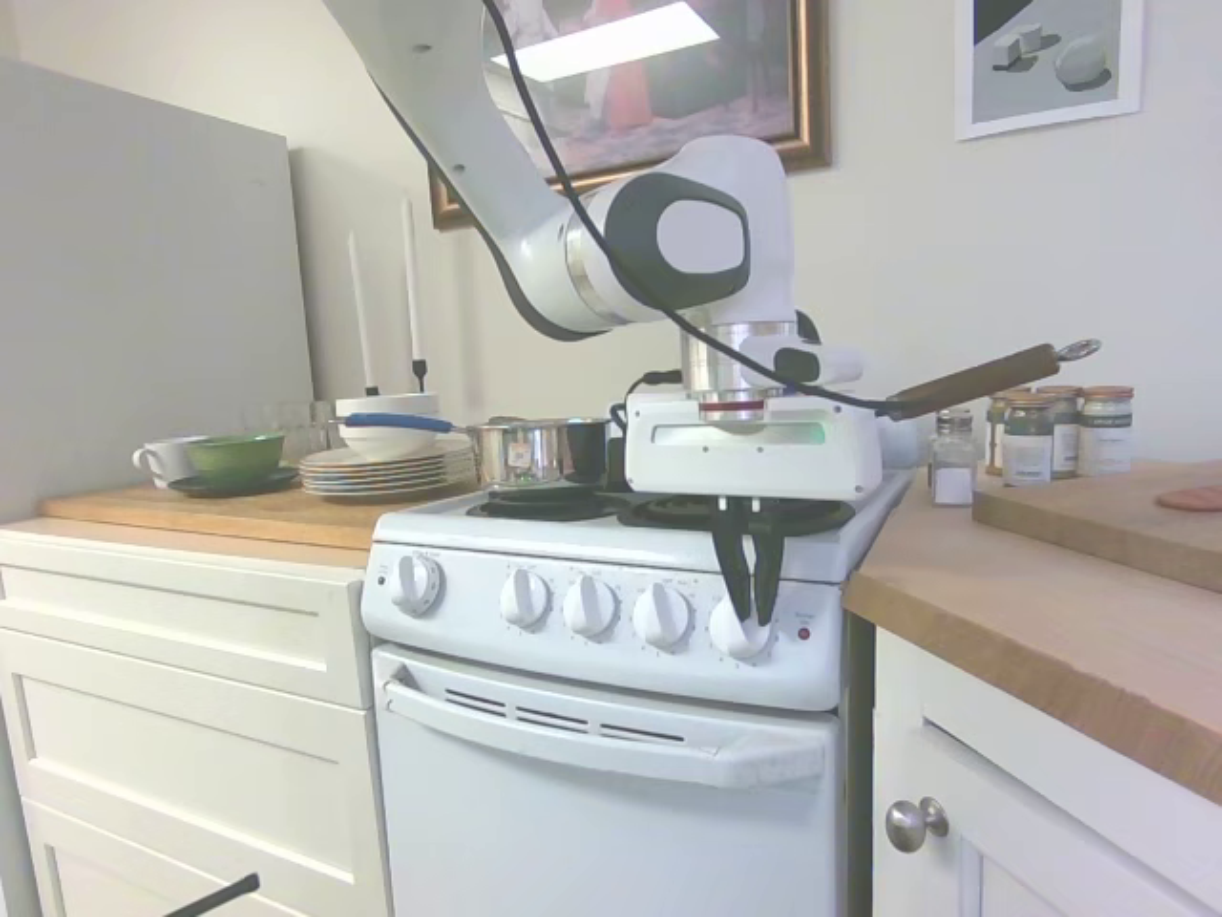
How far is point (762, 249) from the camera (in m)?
0.515
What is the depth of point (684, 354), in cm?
55.2
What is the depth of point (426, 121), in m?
0.481
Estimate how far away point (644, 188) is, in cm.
45.6
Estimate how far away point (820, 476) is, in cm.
51.9
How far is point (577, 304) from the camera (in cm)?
51.0
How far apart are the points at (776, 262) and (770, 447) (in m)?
0.129
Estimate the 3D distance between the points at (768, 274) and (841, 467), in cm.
14.1
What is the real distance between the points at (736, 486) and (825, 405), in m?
0.093
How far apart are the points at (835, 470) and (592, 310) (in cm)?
19.7
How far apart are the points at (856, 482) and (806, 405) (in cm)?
6.1
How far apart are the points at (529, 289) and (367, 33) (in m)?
0.185
